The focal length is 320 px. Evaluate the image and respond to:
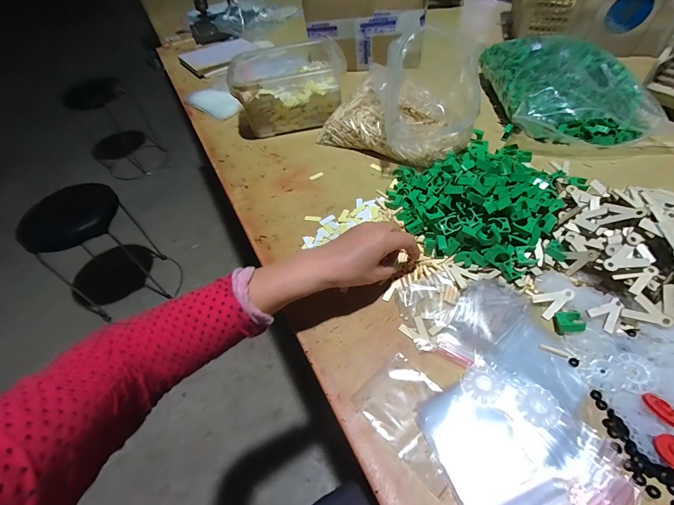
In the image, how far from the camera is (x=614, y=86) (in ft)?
1.91

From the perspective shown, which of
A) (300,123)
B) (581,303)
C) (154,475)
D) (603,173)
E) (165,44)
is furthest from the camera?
(165,44)

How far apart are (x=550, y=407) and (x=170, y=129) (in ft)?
6.36

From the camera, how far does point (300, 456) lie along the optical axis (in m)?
0.94

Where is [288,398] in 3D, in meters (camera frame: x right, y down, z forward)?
(-0.154, 0.464, 1.013)

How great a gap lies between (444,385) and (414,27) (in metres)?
0.82

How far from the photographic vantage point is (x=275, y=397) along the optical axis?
40.03 inches

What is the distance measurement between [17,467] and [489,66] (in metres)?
0.93

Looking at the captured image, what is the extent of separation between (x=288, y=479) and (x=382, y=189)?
0.87m

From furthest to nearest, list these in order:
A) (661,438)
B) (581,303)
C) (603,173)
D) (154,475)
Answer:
(154,475) > (603,173) > (581,303) > (661,438)

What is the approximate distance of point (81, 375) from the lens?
248 mm

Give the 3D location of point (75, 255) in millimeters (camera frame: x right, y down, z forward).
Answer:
(-1091, 14, 1326)

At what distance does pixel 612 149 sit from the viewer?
1.905ft

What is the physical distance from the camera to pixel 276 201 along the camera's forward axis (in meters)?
0.57

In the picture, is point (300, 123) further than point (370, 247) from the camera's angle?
Yes

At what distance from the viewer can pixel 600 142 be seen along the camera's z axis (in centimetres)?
58.8

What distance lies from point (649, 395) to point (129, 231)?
5.180 ft

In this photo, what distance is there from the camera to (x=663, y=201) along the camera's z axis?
1.248ft

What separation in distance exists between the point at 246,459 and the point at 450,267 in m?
0.89

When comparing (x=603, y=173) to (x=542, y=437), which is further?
(x=603, y=173)

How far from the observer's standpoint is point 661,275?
0.37 meters

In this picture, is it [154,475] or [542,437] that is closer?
[542,437]

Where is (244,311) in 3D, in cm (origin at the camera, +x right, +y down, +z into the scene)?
(-9.4, 6.0, 32.4)
